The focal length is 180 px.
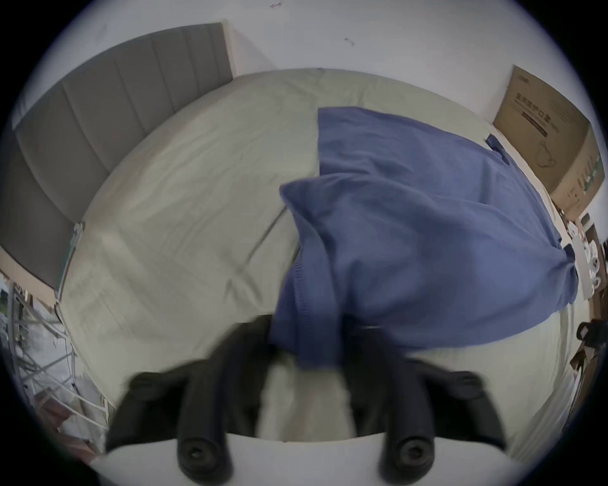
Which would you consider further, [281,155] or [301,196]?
[281,155]

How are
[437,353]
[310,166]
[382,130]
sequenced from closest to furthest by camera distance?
1. [437,353]
2. [310,166]
3. [382,130]

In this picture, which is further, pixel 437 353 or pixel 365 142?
pixel 365 142

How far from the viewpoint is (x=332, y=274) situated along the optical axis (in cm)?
11.3

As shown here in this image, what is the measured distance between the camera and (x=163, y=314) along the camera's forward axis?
0.351ft

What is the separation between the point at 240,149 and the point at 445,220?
239 mm

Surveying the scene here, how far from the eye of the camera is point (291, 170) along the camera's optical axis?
17.3 centimetres

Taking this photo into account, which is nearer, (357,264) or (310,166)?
(357,264)

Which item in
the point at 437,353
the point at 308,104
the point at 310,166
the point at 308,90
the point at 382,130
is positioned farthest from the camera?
the point at 308,90

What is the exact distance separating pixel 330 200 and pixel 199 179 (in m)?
0.154

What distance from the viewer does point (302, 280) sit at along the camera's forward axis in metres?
0.111

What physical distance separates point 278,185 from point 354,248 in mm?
95

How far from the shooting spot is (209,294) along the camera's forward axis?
115 mm

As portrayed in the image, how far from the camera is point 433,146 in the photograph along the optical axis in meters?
0.199

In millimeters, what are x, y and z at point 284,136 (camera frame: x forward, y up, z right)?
(212, 143, -26)

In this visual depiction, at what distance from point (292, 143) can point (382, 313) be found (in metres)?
0.207

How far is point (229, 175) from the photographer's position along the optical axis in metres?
0.177

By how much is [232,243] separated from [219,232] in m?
0.019

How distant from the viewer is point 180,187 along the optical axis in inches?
6.92

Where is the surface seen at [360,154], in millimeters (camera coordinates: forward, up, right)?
(176, 98, 62)

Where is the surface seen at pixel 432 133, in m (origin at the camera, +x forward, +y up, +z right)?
(0.223, 0.193, 0.223)

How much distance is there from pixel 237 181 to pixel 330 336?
16.3 centimetres

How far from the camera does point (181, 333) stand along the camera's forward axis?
0.101m
